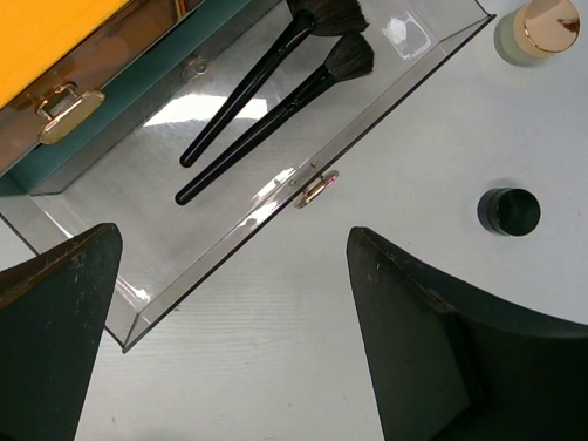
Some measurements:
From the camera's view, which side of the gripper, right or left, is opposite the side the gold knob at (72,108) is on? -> right
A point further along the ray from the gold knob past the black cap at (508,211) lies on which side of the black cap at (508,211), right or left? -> right
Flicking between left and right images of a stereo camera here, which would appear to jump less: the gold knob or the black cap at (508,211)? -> the black cap
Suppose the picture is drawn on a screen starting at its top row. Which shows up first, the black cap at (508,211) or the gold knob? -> the gold knob
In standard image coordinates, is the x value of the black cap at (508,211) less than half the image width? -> no
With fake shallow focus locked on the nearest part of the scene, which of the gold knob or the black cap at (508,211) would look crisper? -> the gold knob
